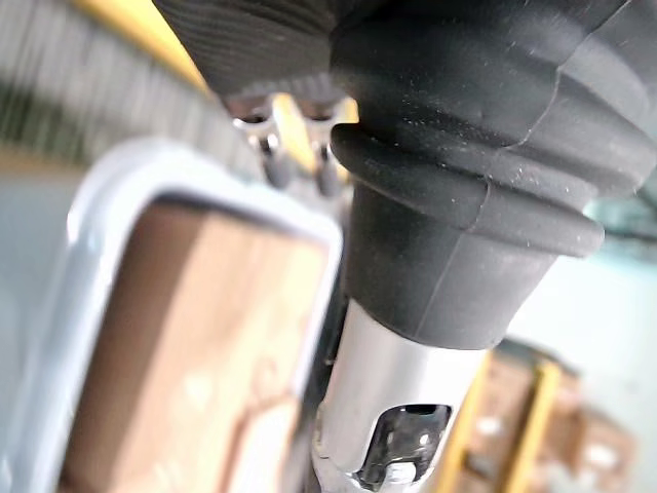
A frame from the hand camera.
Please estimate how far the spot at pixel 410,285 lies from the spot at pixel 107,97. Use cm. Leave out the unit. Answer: 75.3
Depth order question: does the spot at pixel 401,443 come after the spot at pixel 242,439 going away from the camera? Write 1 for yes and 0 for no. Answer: 0
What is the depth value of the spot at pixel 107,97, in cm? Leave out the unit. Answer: 59.1
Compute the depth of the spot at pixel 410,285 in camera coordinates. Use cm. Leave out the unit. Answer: 7.9
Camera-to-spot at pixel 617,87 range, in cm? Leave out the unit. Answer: 6.1
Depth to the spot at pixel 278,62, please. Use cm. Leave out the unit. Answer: 9.2
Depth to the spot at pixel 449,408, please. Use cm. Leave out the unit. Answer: 11.4
